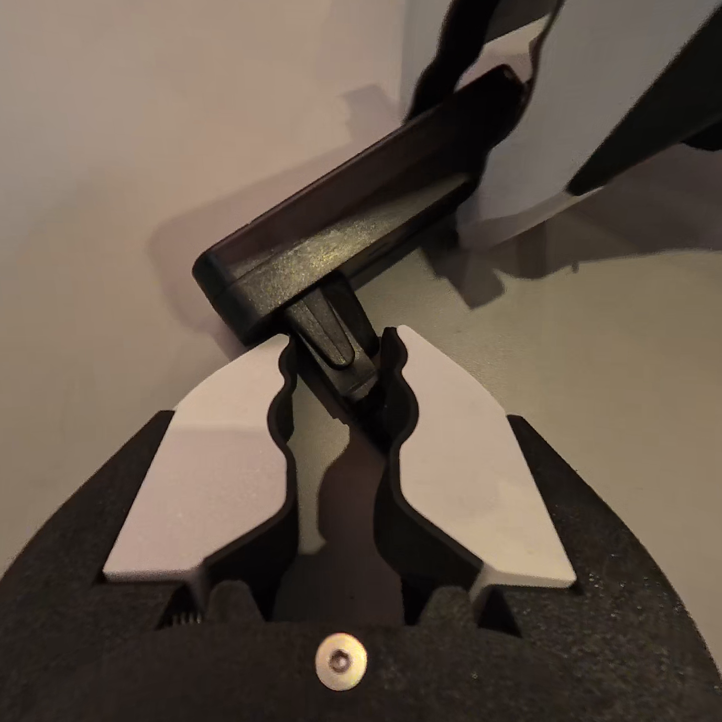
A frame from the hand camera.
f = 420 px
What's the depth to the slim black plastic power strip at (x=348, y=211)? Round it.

12 centimetres

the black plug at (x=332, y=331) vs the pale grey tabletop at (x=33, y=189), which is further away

The pale grey tabletop

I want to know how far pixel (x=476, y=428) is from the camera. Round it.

9 centimetres

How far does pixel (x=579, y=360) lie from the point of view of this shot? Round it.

15 centimetres

